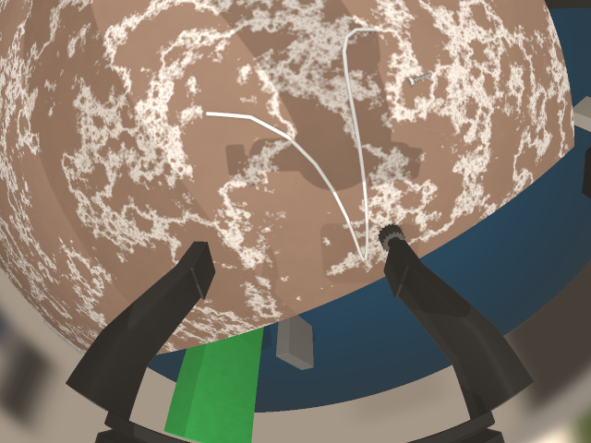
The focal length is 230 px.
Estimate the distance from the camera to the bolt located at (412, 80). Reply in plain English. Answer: The depth of the bolt located at (412, 80) is 6.2 in.
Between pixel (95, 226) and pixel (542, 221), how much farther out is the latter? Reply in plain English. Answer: The difference in camera distance, pixel (542, 221) minus pixel (95, 226), is 40.6 in.
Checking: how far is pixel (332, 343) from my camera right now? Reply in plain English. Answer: The depth of pixel (332, 343) is 81.4 in.
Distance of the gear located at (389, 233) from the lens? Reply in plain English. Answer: From where the picture was taken, the gear located at (389, 233) is about 9.1 in away.
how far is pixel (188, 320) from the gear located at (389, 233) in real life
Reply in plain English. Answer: A string stretched from the gear located at (389, 233) to pixel (188, 320) would measure 14.0 in.
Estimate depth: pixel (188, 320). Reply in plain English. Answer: The distance between the camera and pixel (188, 320) comes out to 14.0 in.
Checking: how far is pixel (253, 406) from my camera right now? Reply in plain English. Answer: The distance between the lens and pixel (253, 406) is 38.0 in.
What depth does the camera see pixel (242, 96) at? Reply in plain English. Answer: From the lens, pixel (242, 96) is about 7.0 in away.
